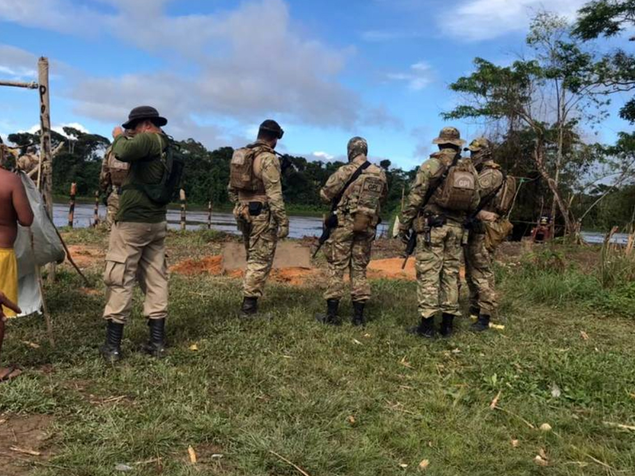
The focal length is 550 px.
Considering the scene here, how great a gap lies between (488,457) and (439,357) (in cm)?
184

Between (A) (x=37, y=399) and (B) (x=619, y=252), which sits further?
(B) (x=619, y=252)

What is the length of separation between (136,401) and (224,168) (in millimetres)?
51393

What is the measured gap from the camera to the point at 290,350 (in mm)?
4792

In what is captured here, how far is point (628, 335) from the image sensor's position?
21.0ft

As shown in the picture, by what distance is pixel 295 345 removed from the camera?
193 inches

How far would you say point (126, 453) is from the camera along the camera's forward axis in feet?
9.21

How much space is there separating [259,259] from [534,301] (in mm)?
4101

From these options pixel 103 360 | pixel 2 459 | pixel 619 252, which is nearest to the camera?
pixel 2 459

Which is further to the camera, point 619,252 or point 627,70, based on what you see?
point 627,70

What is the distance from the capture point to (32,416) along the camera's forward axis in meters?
3.20

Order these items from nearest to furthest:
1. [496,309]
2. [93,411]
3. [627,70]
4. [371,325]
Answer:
[93,411] → [371,325] → [496,309] → [627,70]

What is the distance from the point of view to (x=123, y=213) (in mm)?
4373

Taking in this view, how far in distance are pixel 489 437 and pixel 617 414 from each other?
3.80ft

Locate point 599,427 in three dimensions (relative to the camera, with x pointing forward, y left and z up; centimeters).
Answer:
(375, -182, -123)

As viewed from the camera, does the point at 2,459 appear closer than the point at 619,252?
Yes

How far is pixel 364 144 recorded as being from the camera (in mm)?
6012

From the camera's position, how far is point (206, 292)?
7.03 meters

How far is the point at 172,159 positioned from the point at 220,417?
2.19 meters

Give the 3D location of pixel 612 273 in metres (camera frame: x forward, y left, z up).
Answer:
(8.16, -4.14, -0.50)

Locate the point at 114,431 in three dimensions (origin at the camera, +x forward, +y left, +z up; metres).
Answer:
(3.01, 1.14, -1.08)

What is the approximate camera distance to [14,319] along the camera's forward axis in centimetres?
515

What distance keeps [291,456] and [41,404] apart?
5.35 feet
